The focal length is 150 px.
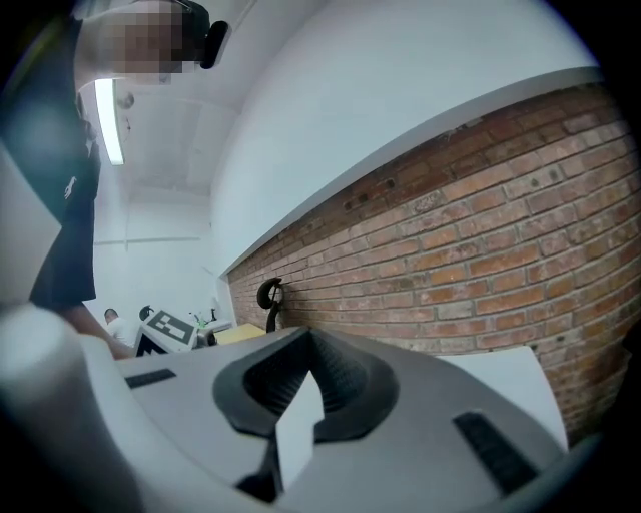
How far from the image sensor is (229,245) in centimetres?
141.7

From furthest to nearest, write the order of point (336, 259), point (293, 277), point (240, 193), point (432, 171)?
point (240, 193) > point (293, 277) > point (336, 259) > point (432, 171)

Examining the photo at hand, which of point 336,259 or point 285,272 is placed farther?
point 285,272

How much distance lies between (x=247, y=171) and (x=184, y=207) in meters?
2.11

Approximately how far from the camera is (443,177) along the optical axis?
0.37 m

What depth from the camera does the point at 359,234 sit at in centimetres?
59.9

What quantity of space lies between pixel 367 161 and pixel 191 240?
275.1cm

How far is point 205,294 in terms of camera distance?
6.399ft

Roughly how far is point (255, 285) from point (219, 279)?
124.3cm

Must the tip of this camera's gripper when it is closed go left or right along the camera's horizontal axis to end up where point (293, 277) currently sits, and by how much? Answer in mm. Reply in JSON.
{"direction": "left", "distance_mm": 150}

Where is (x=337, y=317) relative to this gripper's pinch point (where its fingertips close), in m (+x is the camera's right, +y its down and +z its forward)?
(0.091, 0.250, 0.590)

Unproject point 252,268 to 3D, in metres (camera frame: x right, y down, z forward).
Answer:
(-0.631, 0.129, 1.365)

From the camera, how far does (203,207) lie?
2.28 metres

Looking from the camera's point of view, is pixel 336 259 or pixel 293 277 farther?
pixel 293 277

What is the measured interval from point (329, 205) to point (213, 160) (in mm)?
2402

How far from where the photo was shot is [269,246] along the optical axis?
1.11 meters

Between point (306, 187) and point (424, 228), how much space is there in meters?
0.46

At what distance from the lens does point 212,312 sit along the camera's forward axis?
1887mm

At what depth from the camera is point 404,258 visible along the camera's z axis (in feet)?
1.58

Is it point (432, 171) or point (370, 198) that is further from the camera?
point (370, 198)

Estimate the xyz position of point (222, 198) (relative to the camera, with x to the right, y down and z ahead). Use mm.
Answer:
(-1186, -682, 1618)

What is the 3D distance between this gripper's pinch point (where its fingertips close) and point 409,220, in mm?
499

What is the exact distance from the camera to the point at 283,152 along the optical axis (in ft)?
2.27

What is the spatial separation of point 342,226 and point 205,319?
238.8cm

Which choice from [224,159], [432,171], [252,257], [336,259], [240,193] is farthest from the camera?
[224,159]

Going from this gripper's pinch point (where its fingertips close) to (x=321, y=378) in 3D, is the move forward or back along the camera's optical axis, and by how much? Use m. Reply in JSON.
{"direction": "back", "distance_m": 0.024}

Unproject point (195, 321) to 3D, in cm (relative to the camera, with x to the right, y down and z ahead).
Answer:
(-179.7, 97.1, 173.7)
